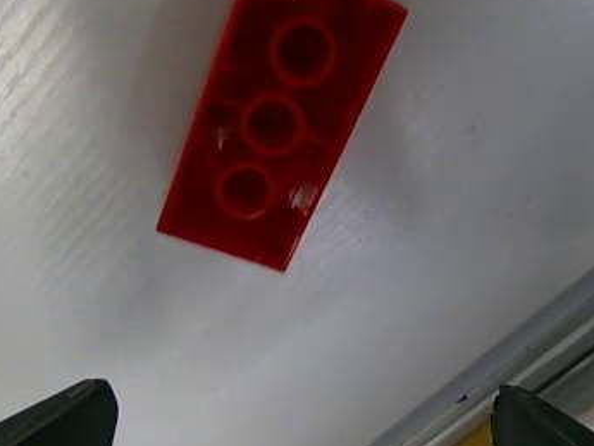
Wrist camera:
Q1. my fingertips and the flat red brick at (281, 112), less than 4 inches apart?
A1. yes

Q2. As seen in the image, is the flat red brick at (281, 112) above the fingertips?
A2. yes

